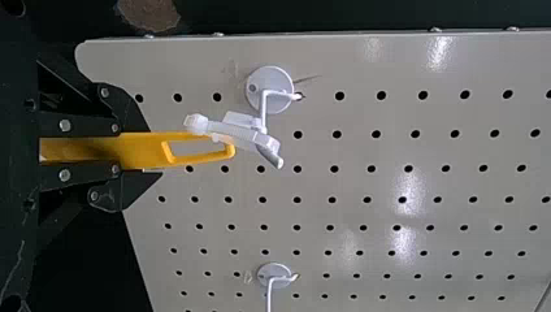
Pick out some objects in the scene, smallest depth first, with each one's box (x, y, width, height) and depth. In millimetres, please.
white pegboard hook: [246, 66, 57, 55]; 195 mm
white metal pegboard: [77, 31, 474, 281]; 223 mm
white pegboard hook: [257, 263, 42, 49]; 271 mm

